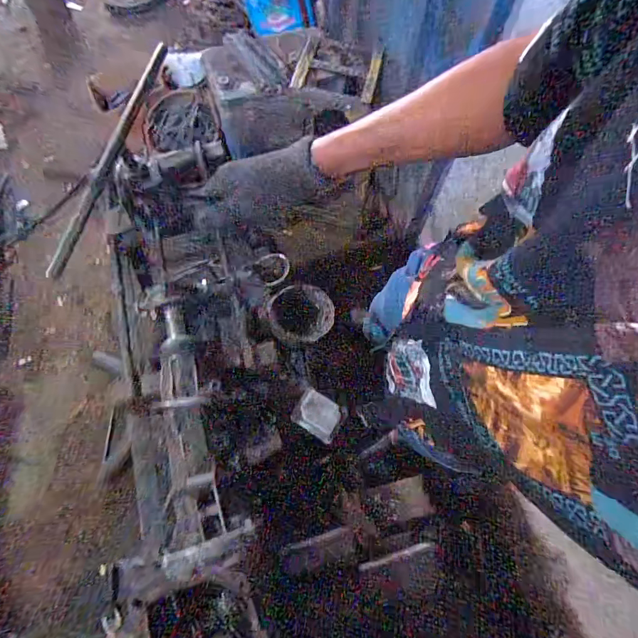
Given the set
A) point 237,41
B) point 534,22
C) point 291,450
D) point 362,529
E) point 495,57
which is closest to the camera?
point 495,57

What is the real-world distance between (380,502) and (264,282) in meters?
0.45

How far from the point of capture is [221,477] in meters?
0.60

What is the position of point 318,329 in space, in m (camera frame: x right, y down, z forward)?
(-0.002, 0.020, 0.775)

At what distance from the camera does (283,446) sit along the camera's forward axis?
0.66 metres

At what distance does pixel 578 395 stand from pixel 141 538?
1.825 ft

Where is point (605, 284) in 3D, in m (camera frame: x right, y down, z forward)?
(0.148, -0.018, 0.203)

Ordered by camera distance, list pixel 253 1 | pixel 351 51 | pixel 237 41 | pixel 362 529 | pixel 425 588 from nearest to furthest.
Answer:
1. pixel 425 588
2. pixel 362 529
3. pixel 351 51
4. pixel 237 41
5. pixel 253 1

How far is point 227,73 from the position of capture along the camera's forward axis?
5.225ft

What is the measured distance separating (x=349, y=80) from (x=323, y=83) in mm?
99

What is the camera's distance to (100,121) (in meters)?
1.62

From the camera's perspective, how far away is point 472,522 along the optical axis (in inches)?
23.19

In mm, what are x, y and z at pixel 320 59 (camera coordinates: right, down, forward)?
(5, -853, 1290)

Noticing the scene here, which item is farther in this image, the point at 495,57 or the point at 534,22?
the point at 534,22

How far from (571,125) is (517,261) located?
0.277 ft

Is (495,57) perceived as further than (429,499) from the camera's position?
No

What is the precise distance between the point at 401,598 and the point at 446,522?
12.6cm

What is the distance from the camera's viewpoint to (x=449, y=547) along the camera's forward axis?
1.870ft

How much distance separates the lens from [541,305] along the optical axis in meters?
0.25

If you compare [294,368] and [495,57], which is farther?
[294,368]

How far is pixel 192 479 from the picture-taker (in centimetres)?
58.8

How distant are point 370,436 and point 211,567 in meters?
0.31

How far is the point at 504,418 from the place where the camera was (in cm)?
32.4
